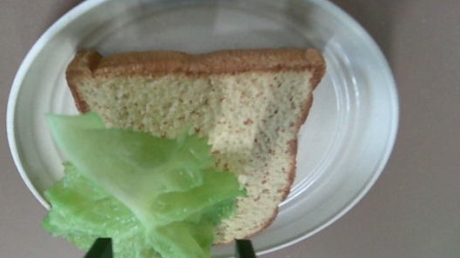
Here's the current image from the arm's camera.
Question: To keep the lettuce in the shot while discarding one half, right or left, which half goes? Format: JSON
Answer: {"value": "right"}

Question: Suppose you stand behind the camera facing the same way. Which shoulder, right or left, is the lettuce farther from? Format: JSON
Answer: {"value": "right"}

